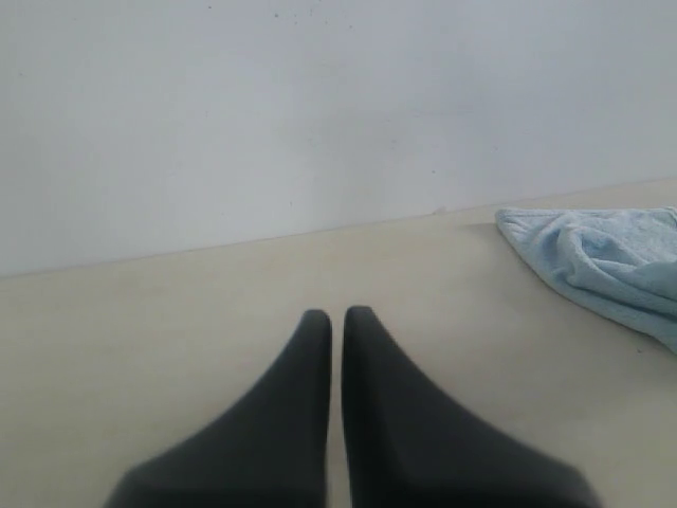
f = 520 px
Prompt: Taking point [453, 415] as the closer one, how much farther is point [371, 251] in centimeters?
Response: 61.1

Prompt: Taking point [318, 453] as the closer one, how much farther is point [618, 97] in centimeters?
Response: 70.9

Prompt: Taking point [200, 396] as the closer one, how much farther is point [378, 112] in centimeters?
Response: 25.5

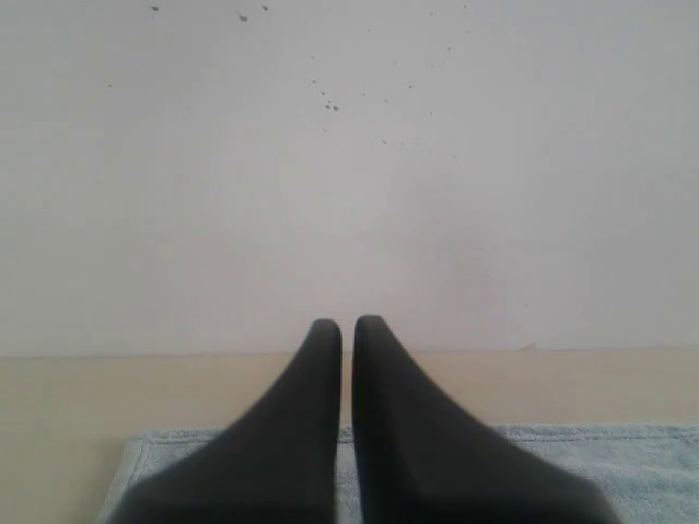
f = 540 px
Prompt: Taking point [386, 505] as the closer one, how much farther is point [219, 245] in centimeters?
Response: 61.5

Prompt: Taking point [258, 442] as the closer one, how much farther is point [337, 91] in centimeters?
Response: 56.3

